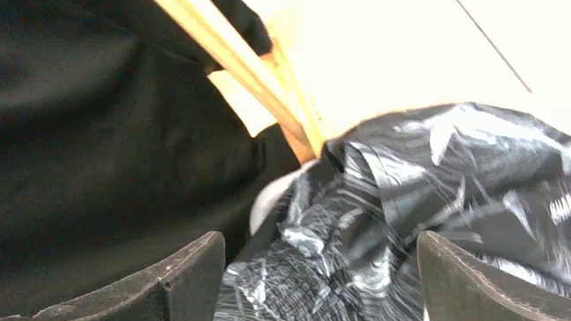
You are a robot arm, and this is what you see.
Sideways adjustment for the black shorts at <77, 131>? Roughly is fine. 14 centimeters to the left
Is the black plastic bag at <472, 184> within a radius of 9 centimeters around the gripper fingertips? No
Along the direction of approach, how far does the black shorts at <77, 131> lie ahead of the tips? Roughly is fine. About 9 centimeters
